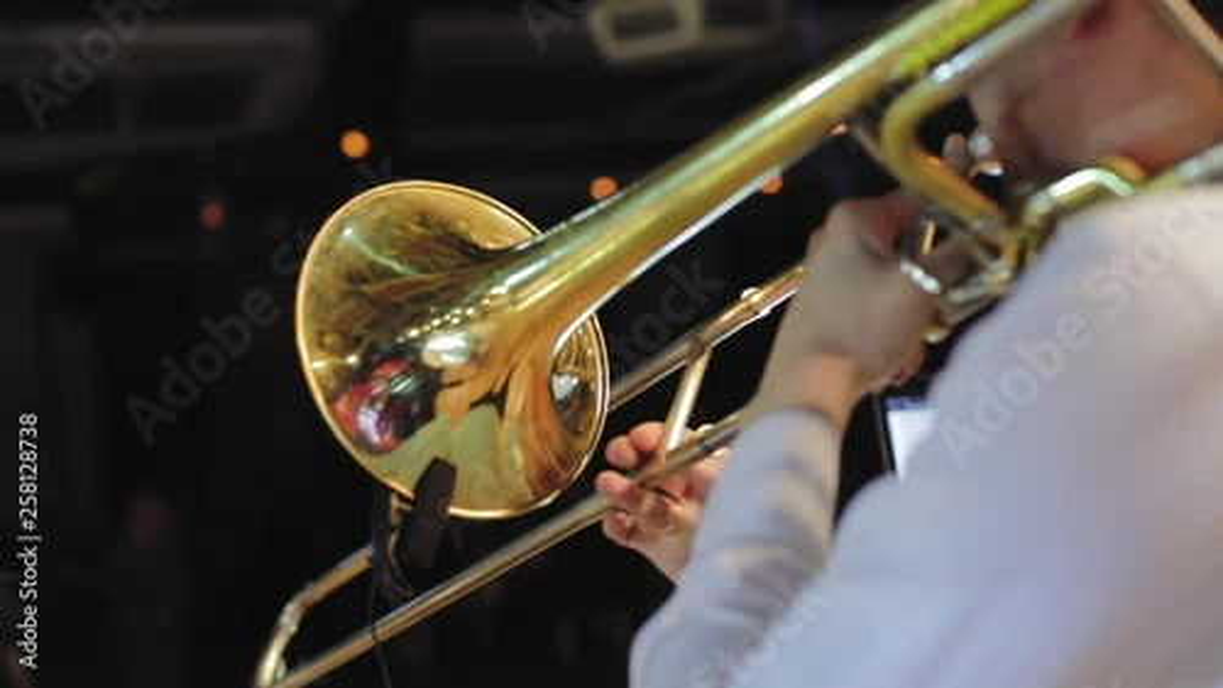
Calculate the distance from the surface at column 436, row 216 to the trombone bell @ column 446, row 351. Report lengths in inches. roughly 3.8 in
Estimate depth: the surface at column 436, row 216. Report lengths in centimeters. 141.3 cm, roughly.
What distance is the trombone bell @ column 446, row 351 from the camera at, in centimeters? It's about 136.1 cm away.
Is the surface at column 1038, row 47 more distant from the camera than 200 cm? No.
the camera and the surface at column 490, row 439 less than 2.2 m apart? Yes.
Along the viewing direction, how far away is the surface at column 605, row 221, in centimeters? Somewhere near 126.3 cm.
